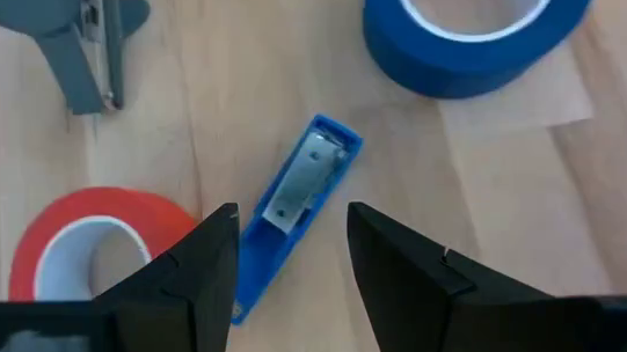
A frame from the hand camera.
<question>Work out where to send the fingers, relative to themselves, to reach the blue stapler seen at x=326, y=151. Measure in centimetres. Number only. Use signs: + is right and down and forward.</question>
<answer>+0.9, -1.4, +2.3</answer>
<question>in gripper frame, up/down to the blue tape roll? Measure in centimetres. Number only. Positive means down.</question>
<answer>-4.3</answer>
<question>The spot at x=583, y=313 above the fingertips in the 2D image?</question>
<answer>no</answer>
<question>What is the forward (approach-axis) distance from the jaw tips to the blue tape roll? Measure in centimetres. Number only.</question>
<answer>1.2</answer>
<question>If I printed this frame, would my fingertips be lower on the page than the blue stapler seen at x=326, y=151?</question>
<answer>yes</answer>
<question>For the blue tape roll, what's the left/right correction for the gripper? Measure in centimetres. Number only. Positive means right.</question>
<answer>+3.9</answer>
